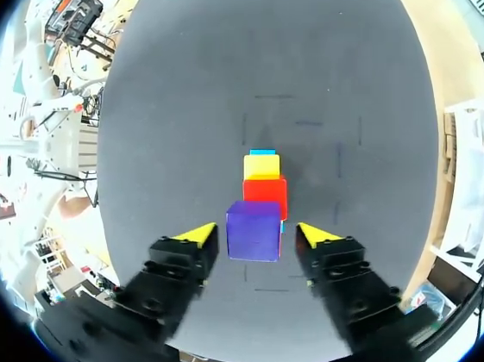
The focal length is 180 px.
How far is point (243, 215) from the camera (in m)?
0.09
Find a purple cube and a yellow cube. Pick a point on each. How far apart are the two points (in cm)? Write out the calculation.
Purple cube: pixel (253, 226), depth ≈ 9.3 cm
Yellow cube: pixel (260, 166), depth ≈ 15.1 cm
Gap across the image ≈ 3.0 cm
Depth gap = 15.1 - 9.3 = 5.8 cm
Straight-line distance = √(gap across the image² + depth gap²) = √(3.0² + 5.8²) = 6.5 cm
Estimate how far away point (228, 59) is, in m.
0.24
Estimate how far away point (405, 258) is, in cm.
21.9
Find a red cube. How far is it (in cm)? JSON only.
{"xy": [256, 190], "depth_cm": 12.5}
